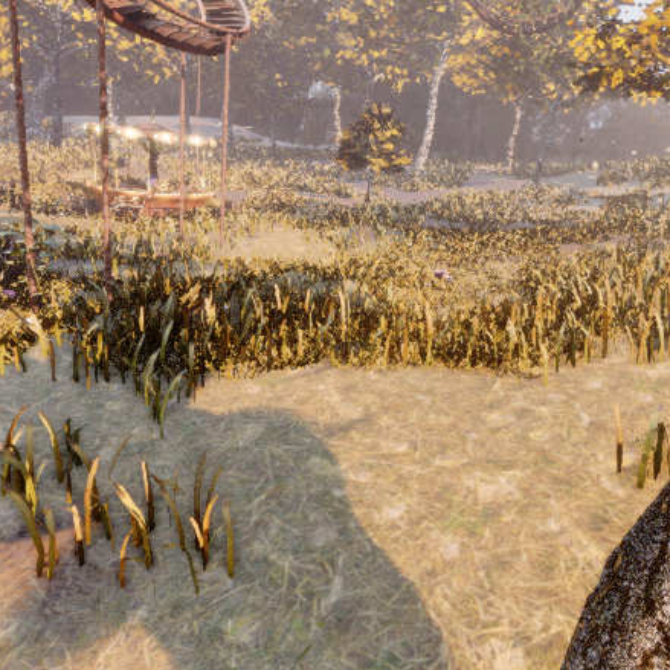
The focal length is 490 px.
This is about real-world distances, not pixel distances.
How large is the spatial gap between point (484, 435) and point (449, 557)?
260cm

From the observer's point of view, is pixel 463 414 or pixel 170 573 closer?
pixel 170 573

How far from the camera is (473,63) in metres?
51.6

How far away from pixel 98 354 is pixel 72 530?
4326mm

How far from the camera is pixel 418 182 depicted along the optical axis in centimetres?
4710

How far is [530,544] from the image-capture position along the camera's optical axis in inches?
224

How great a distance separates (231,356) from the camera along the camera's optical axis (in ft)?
34.3

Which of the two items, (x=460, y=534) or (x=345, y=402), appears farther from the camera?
(x=345, y=402)

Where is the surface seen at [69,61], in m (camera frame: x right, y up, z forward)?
(-37.03, 38.62, 69.06)

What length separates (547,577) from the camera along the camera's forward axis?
5.25 metres

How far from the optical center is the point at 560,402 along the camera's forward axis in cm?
853

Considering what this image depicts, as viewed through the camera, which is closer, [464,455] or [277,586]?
[277,586]

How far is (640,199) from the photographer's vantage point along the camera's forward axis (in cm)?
2867

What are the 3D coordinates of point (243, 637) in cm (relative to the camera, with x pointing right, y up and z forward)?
(-84, -285, 502)

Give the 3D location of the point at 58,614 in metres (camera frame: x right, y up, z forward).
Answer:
(-2.66, -2.69, 5.29)

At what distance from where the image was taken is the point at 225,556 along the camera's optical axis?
19.6 ft

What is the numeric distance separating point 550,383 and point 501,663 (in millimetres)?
5770

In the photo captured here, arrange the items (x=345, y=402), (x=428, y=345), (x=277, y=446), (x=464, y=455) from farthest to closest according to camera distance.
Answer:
1. (x=428, y=345)
2. (x=345, y=402)
3. (x=277, y=446)
4. (x=464, y=455)

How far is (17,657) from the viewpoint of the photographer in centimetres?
489

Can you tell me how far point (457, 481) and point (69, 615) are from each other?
4616 millimetres

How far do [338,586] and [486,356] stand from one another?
19.5 feet

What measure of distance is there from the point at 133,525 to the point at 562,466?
560 cm

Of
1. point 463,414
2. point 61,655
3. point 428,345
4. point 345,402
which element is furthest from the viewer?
point 428,345
